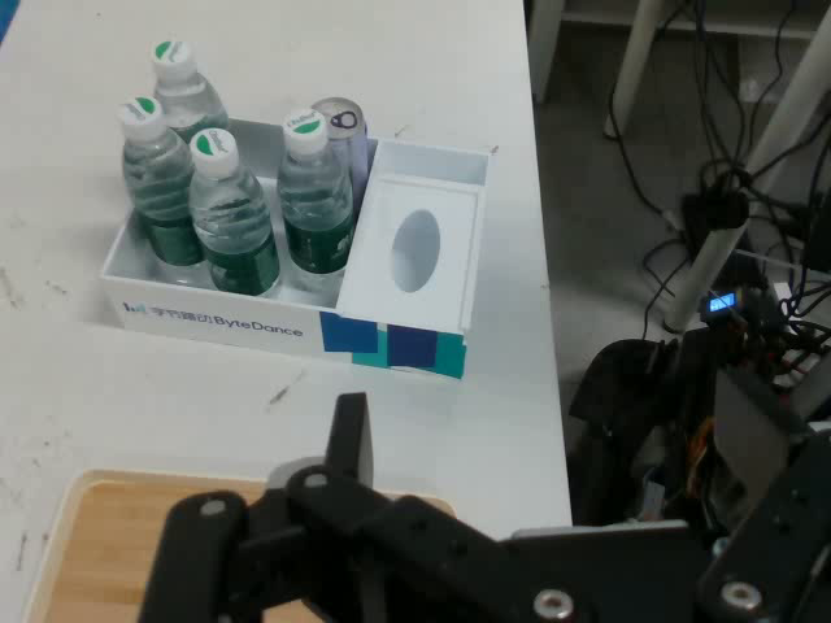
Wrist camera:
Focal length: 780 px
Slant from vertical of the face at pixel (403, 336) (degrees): 2
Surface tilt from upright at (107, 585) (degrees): 87
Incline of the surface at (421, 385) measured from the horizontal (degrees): 0
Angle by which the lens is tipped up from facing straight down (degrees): 33
